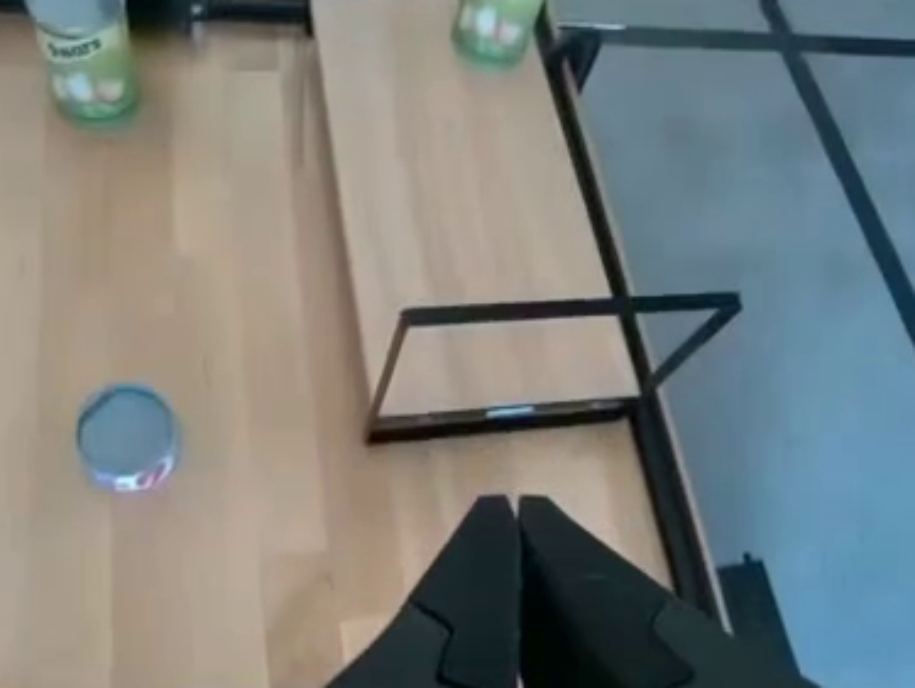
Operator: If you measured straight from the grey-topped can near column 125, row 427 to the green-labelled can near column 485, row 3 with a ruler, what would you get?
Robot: About 432 mm.
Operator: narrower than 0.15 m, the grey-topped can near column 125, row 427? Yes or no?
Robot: Yes.
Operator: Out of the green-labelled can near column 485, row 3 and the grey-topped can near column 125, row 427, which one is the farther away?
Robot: The green-labelled can.
